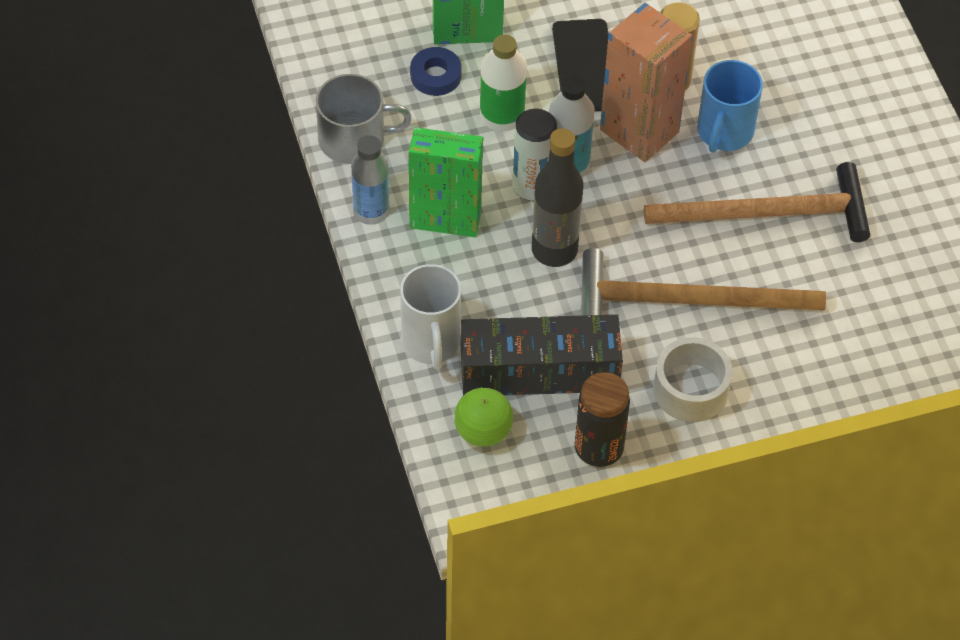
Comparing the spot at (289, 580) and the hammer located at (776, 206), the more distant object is the spot at (289, 580).
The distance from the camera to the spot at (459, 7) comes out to 3.32 m.
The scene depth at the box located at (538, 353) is 3.03 m.
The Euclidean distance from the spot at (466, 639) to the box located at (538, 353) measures 0.36 m.
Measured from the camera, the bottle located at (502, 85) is 3.22 m away.
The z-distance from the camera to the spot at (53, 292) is 4.20 m.
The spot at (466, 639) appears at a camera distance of 2.94 m.
